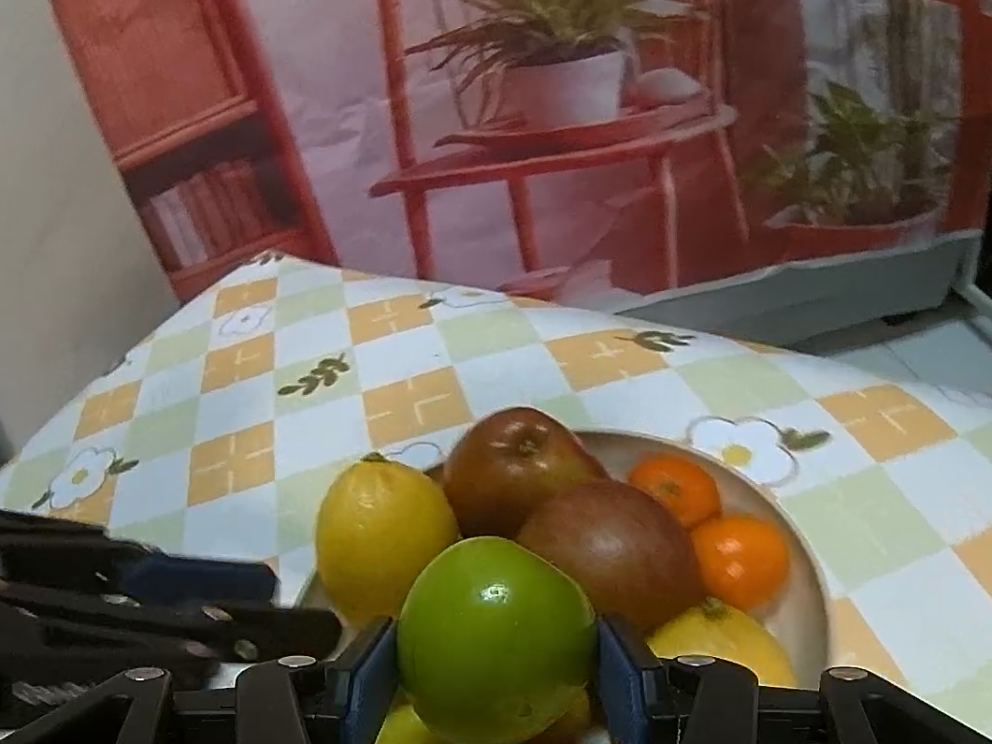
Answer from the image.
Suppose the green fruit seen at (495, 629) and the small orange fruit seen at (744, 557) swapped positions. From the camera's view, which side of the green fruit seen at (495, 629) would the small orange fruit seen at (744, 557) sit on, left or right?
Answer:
left
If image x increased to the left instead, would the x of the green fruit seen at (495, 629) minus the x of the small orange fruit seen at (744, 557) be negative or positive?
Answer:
positive
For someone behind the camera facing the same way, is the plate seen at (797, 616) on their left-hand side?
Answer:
no
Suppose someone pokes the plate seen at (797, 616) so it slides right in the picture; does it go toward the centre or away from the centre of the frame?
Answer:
away from the centre
